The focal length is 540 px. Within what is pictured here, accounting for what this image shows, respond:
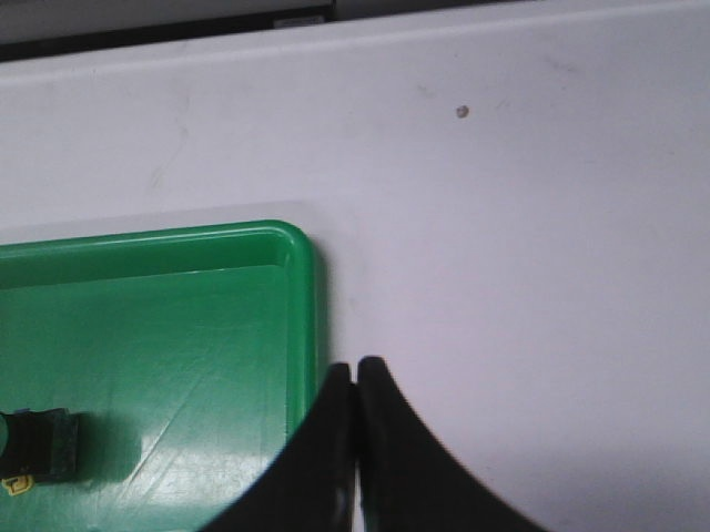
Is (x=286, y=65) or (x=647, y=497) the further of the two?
(x=286, y=65)

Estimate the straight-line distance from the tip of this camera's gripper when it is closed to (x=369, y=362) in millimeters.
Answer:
10

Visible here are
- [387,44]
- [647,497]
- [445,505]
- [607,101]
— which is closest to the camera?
[445,505]

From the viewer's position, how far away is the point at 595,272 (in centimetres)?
32.6

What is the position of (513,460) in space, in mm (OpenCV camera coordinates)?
(85, 109, 289)

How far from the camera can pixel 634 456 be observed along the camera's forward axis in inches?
11.18

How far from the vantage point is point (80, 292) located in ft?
1.17

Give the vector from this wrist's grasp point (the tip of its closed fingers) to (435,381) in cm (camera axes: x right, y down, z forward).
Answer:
(4.5, 4.1, 19.3)

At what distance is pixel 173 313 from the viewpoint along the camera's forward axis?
0.34m

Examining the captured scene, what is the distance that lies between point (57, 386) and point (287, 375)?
0.466 ft

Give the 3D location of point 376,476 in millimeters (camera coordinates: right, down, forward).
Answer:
(3, 31, 75)

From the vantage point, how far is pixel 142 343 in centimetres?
33.8

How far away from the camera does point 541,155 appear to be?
0.36 metres

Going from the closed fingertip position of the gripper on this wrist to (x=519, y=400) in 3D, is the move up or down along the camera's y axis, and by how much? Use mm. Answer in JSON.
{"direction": "down", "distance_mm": 49}

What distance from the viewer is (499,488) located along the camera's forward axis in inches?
11.19

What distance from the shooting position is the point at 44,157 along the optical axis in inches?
15.89

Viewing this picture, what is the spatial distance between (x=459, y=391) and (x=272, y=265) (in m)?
0.14

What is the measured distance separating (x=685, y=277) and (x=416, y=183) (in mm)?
167

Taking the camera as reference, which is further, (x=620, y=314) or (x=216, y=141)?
(x=216, y=141)

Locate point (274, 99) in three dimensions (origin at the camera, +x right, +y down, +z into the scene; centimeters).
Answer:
(-5.6, -11.3, 40.2)

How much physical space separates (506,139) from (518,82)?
48 millimetres

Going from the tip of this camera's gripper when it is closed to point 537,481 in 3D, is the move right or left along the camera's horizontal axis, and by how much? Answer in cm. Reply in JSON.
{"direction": "right", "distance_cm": 9.3}

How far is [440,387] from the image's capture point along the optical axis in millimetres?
308

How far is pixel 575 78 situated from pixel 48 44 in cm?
40.6

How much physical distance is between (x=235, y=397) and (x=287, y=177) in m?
0.15

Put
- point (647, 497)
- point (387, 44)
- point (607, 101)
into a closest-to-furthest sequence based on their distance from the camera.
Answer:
point (647, 497) < point (607, 101) < point (387, 44)

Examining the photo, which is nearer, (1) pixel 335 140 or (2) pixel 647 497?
(2) pixel 647 497
